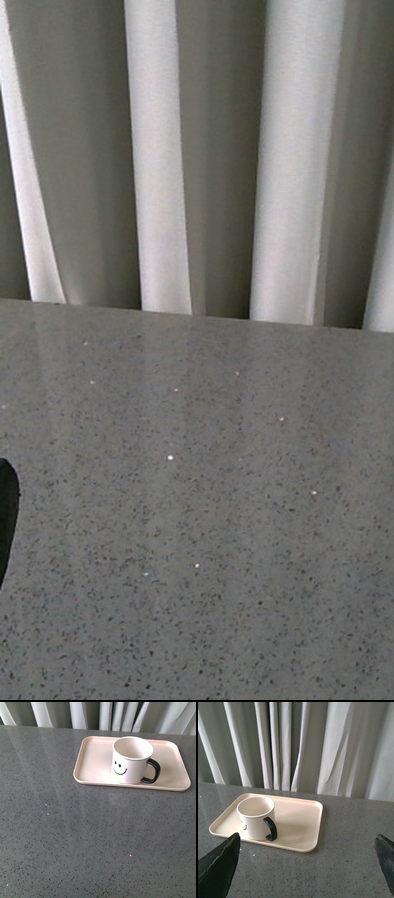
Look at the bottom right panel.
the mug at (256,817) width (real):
8 centimeters
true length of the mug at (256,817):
12 centimeters
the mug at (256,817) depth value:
38 centimeters
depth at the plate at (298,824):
51 centimeters
